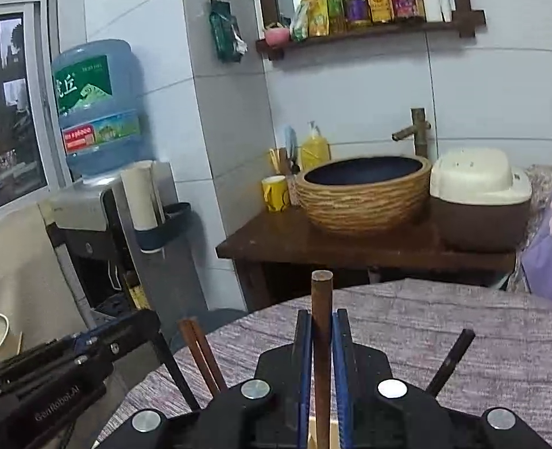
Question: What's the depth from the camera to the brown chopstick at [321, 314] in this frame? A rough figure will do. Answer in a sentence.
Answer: The camera is 118 mm from the brown chopstick at [321, 314].

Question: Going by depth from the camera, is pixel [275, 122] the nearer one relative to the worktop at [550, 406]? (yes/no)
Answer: no

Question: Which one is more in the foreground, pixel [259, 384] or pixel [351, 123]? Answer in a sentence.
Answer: Pixel [259, 384] is closest.

